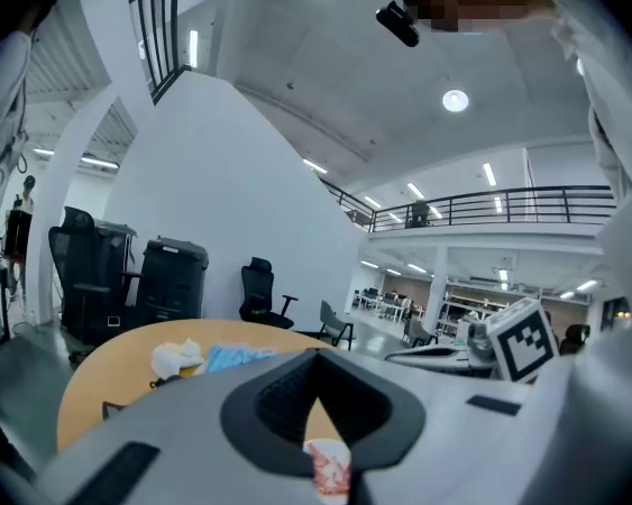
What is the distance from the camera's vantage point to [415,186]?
4.696m

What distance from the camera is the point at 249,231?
7.042ft

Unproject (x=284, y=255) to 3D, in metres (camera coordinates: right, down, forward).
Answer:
(-0.458, 0.038, 2.436)

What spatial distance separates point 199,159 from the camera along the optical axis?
1.733 meters

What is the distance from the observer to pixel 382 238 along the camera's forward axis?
177.86 inches

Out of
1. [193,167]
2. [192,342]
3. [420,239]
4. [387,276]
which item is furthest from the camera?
[387,276]

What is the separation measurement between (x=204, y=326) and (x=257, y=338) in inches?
9.83

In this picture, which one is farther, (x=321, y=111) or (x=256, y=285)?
(x=321, y=111)

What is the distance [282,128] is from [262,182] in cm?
327.0

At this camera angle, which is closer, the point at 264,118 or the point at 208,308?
the point at 208,308

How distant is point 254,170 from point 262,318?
1940 mm

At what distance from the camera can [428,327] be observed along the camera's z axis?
286.9cm

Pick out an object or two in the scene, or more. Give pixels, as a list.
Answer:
- shrimp (330, 471)

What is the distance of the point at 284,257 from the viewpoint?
7.996ft

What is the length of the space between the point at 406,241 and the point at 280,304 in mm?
3361

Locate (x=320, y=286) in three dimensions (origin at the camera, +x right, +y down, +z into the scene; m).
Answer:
(0.076, 0.584, 2.834)

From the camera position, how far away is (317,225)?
2.755m

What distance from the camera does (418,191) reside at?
4768 millimetres
